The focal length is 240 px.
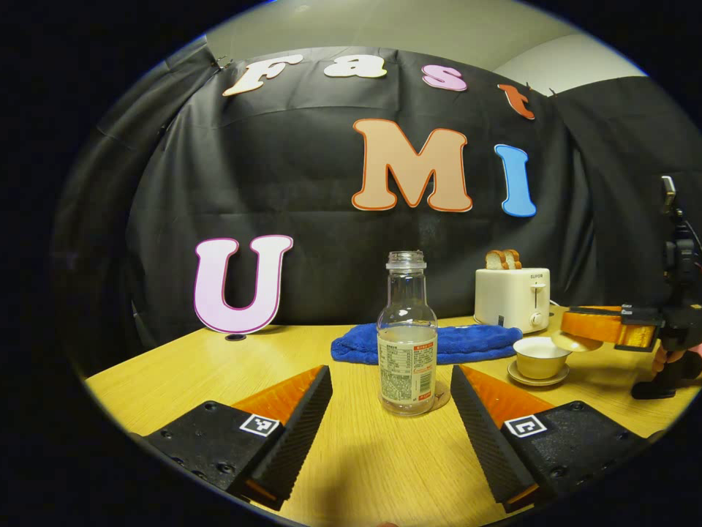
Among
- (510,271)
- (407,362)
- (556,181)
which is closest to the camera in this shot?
(407,362)

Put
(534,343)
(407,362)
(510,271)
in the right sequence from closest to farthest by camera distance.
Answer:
(407,362)
(534,343)
(510,271)

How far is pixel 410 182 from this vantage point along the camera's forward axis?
1.941ft

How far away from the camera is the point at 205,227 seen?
594 millimetres

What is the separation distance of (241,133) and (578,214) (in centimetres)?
125.6

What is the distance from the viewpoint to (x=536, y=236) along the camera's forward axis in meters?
0.58

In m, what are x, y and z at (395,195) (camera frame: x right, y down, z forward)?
(0.114, -0.209, 0.596)

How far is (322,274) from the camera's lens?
60.7 cm

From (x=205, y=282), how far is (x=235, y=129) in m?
0.56

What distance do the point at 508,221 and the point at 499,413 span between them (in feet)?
2.30

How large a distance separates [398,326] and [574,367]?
29.6cm

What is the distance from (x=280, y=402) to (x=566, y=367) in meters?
0.33

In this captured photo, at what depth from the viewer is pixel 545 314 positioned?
35.1cm

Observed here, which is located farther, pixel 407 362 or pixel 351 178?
pixel 351 178

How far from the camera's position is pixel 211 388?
23.8 centimetres

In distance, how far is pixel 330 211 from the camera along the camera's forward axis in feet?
1.97

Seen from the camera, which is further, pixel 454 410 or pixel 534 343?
pixel 534 343

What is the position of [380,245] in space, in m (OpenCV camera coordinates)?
(0.076, -0.053, 0.601)

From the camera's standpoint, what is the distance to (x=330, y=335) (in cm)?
51.7

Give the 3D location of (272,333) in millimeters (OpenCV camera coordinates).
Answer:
(-200, 191, 534)

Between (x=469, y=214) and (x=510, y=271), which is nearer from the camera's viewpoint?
(x=510, y=271)

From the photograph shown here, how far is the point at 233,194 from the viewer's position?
59.6 centimetres

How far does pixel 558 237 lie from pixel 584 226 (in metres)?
0.20
